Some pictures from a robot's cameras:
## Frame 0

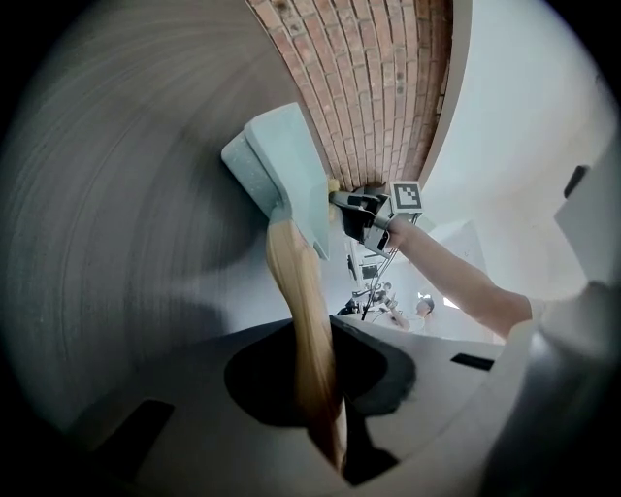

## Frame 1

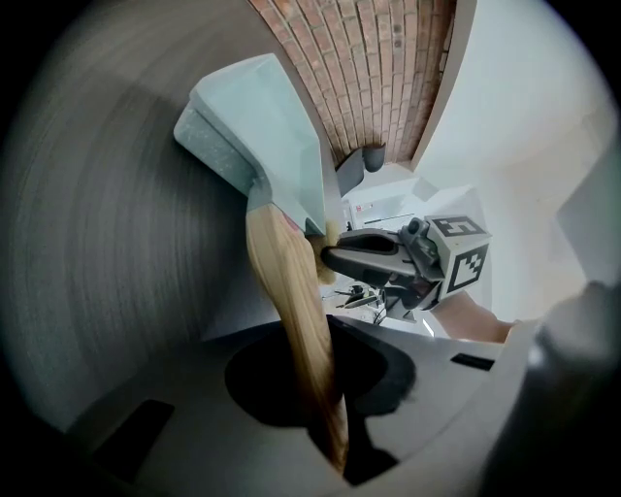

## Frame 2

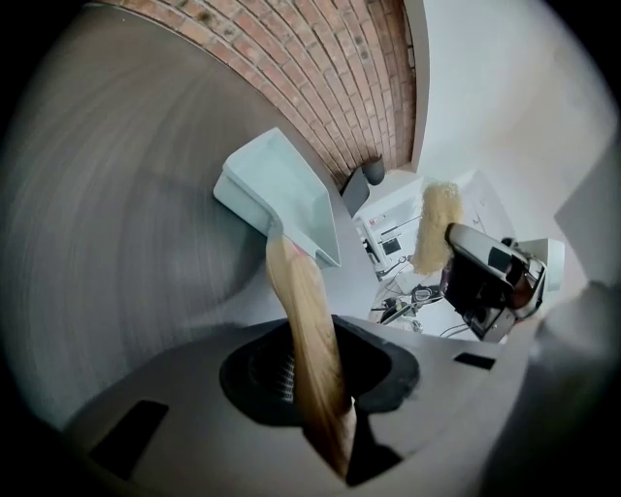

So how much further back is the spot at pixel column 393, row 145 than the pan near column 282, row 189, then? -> 65.7 cm
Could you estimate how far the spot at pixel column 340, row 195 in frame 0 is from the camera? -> 29.0 cm
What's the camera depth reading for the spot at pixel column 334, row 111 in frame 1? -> 60.6 cm
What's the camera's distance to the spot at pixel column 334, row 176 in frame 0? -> 95.9 cm
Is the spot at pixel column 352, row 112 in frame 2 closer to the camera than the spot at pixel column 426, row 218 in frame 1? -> No
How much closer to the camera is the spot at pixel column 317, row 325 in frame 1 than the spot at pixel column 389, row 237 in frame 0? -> 20.3 cm
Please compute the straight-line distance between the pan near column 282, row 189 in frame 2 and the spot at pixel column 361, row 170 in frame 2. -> 88.1 cm
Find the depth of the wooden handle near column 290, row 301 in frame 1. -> 7.1 cm
